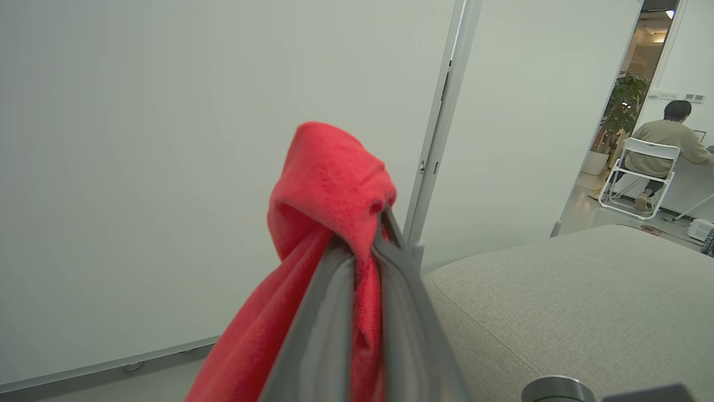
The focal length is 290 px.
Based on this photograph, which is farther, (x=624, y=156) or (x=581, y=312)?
(x=624, y=156)

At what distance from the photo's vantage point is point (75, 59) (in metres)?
0.350

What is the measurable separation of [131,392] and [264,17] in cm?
75.5

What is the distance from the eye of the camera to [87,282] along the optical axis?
465 mm

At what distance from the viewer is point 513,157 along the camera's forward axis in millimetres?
963

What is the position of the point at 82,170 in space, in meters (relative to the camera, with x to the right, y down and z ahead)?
(-0.405, -0.045, 0.406)

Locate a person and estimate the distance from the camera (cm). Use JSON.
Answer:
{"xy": [660, 133], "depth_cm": 233.5}

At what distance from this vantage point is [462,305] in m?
0.490

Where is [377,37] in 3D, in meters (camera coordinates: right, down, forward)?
(0.041, -0.328, 0.559)

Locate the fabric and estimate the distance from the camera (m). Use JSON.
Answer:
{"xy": [328, 182], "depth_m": 0.079}

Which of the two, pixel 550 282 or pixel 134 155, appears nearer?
pixel 134 155

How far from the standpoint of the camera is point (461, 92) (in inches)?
29.08

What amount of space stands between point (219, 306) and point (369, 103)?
544 mm

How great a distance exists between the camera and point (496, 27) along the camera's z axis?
2.328ft

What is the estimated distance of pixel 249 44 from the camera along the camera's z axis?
44.9 centimetres

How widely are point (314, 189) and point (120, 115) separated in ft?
1.581

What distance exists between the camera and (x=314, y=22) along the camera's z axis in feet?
1.586

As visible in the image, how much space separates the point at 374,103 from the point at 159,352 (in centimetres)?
69.1

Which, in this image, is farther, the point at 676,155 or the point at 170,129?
the point at 676,155
